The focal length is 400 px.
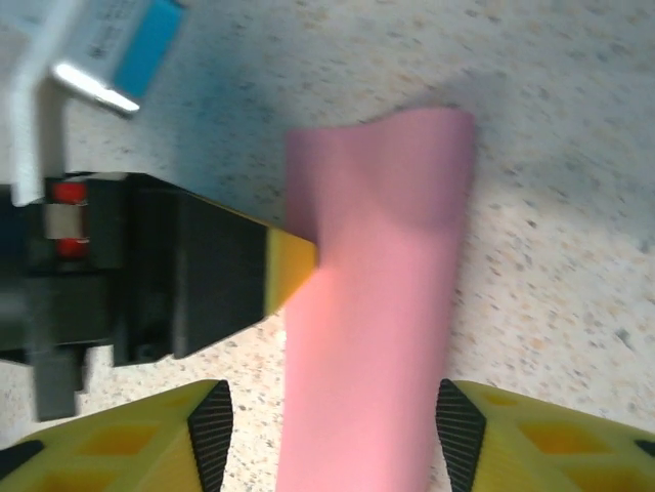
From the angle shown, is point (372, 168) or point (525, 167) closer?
point (525, 167)

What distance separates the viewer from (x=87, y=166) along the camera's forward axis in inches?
9.91

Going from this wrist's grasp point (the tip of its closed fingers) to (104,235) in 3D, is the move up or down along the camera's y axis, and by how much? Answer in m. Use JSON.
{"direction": "up", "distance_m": 0.039}

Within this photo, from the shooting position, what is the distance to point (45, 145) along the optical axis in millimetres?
121

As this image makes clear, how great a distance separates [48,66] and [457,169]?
13.8 cm

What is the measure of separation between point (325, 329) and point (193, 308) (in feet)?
0.231

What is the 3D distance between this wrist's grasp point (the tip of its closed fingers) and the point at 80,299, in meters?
0.072

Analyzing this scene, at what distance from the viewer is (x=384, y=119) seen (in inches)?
6.45

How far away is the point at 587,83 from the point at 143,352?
178 mm

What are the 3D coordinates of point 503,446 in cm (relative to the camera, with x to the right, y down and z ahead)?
(2.7, 3.0, 6.1)

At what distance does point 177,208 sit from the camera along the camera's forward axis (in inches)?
5.19

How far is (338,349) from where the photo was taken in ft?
0.622

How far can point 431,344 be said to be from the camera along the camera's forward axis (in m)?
0.169

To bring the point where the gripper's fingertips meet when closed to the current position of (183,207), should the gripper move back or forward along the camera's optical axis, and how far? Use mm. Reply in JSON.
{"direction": "forward", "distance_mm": 39}

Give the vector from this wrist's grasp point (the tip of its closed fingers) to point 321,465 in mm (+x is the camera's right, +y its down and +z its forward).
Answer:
(-5, 76, 111)

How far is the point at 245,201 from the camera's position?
20.1 centimetres

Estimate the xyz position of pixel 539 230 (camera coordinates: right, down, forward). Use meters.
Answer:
(0.077, -0.007, 0.145)

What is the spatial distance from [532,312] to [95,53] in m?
0.169

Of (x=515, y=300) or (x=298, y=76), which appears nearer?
(x=515, y=300)

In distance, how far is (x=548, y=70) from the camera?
13.6cm

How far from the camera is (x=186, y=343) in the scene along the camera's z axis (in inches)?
5.58

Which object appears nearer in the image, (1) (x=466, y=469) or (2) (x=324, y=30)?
(1) (x=466, y=469)

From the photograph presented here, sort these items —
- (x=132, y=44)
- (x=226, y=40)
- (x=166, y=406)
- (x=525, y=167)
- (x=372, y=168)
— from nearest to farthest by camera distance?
(x=166, y=406) < (x=132, y=44) < (x=525, y=167) < (x=372, y=168) < (x=226, y=40)

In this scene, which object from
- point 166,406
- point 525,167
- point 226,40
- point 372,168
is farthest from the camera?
point 226,40

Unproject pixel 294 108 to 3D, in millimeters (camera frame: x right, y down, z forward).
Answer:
(-16, -64, 181)

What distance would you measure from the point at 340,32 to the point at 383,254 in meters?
0.095

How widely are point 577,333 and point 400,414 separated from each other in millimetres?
81
